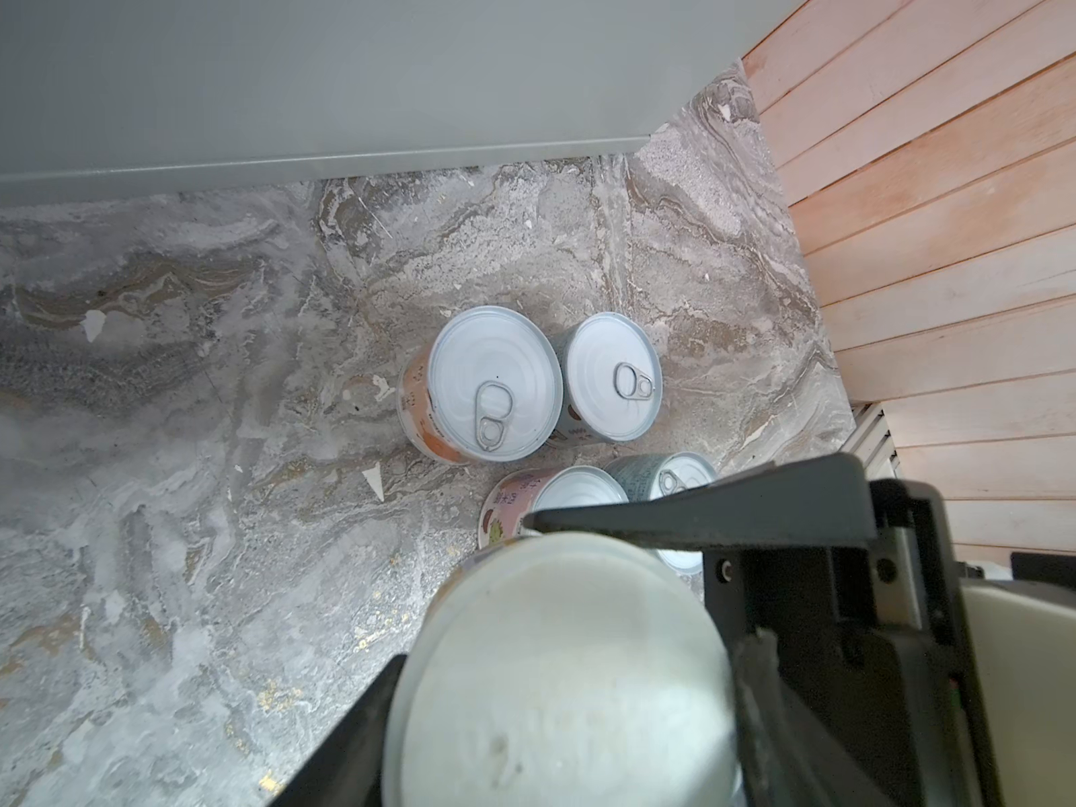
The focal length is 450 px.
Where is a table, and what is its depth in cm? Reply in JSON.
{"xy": [147, 489], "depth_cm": 19.8}
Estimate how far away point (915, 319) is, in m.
0.567
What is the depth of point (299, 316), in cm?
23.8
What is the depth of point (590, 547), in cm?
8.6
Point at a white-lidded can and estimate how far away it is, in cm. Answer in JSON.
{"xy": [567, 671], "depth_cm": 7.9}
